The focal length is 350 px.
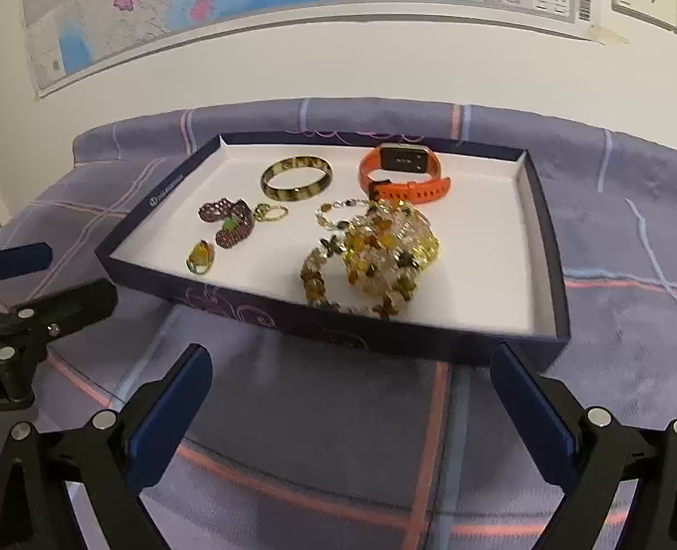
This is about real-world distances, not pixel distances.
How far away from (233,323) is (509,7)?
360 mm

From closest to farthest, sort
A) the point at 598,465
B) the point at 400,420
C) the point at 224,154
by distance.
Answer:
the point at 598,465 → the point at 400,420 → the point at 224,154

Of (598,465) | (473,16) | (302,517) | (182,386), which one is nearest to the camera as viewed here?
(598,465)

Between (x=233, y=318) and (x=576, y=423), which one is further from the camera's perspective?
(x=233, y=318)

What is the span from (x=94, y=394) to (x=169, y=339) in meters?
0.06

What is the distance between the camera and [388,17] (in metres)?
0.27

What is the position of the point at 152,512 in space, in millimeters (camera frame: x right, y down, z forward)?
(-87, 113, 116)

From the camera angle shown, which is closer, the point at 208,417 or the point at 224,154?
the point at 208,417

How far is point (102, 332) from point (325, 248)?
166 millimetres

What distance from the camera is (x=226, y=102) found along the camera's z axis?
389mm

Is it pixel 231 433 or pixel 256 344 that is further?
pixel 256 344

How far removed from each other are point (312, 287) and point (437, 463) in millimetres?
118

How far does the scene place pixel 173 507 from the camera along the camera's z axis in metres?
0.12

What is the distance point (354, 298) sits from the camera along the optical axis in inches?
7.73

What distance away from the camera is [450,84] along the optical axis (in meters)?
0.30

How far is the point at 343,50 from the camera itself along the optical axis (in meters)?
0.31

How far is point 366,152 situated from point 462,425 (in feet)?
0.77

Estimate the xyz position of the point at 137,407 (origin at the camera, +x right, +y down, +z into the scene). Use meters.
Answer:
(-0.051, 0.035, 0.073)

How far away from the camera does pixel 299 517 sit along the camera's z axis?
118 mm

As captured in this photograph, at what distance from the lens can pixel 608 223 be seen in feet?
0.71

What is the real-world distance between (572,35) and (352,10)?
22.9 cm

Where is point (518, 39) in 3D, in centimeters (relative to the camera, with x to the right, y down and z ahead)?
(17.6, -22.7, 24.6)

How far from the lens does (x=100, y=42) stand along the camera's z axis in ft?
1.16
